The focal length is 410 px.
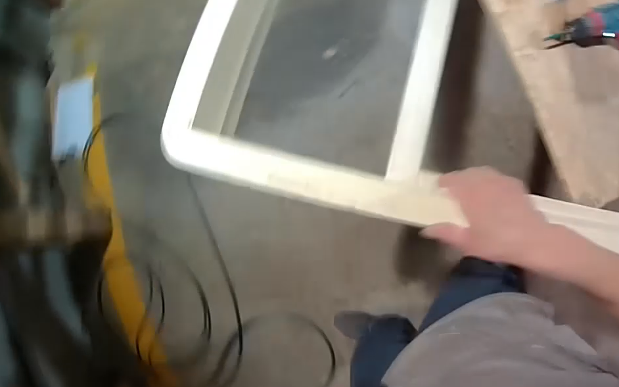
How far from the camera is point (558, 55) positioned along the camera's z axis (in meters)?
0.584

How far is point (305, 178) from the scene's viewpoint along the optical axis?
19.65 inches

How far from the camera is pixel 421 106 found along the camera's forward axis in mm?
568

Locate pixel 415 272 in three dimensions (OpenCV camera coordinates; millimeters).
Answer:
(366, 287, 1397)

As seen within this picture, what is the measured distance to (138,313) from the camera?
1.461 meters

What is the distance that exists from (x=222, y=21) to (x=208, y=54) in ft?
0.163

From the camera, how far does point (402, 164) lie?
22.59 inches

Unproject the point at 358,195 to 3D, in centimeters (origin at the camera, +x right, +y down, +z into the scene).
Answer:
(5.8, 0.3, 47.9)

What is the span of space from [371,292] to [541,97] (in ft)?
3.317

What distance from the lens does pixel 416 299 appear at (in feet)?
4.564

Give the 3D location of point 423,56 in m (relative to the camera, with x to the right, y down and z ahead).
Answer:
(0.169, -0.208, 0.572)

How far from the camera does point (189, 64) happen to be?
1.694 ft

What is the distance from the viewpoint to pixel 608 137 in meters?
0.555

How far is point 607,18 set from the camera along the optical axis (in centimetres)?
53.5

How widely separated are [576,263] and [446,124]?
112.3cm

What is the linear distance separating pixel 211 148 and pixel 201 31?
163 mm
